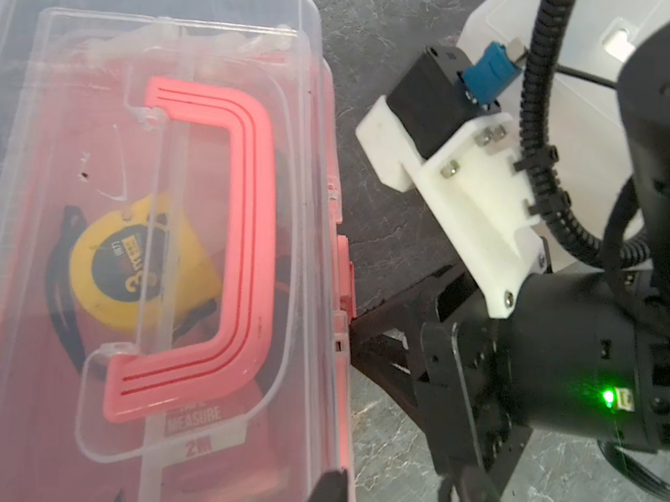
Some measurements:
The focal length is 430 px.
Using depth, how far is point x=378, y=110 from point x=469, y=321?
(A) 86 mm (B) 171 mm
(A) 86 mm
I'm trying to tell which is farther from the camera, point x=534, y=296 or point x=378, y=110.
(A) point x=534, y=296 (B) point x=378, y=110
(B) point x=378, y=110
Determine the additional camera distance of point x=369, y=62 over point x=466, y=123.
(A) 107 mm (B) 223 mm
(B) 223 mm
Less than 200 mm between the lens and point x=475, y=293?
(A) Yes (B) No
(A) Yes
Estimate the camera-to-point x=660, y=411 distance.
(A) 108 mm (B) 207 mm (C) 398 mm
(A) 108 mm
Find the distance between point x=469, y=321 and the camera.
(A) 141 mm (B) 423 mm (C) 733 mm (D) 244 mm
(A) 141 mm
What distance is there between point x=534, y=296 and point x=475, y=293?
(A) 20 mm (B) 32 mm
(A) 20 mm
